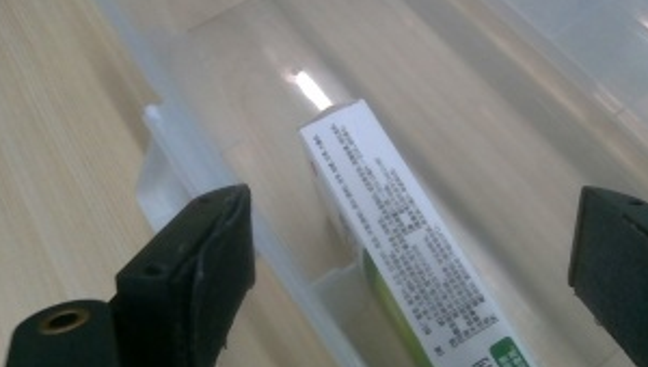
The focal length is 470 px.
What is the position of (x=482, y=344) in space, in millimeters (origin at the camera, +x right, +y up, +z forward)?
(48, -49, 138)

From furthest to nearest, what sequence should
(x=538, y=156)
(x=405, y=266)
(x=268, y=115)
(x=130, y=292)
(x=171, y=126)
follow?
(x=268, y=115), (x=538, y=156), (x=171, y=126), (x=405, y=266), (x=130, y=292)

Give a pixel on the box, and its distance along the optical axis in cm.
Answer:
(413,268), 14.8 cm

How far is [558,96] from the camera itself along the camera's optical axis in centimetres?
27.5

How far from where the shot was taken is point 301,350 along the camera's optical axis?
0.782 ft

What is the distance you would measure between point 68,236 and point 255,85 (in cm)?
13.6

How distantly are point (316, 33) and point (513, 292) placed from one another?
19.9 centimetres

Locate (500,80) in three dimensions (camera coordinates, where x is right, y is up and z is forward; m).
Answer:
(0.110, 0.064, 0.283)

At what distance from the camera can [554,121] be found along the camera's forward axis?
269 millimetres

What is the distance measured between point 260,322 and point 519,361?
0.14 metres

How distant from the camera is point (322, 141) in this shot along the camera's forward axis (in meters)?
0.17

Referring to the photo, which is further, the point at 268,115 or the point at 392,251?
the point at 268,115

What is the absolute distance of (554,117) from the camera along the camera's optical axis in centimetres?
27.0

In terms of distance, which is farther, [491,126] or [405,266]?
[491,126]

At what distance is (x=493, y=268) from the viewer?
0.24 meters

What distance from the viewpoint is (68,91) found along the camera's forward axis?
0.31 meters

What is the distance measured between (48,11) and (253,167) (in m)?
0.19

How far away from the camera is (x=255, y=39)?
12.21 inches
